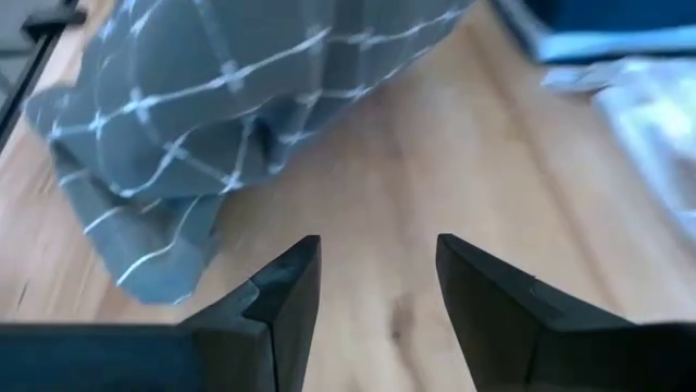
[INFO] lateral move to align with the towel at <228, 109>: 0.05 m to the left.
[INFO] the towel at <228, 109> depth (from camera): 0.12 m.
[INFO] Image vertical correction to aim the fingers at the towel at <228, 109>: Up.
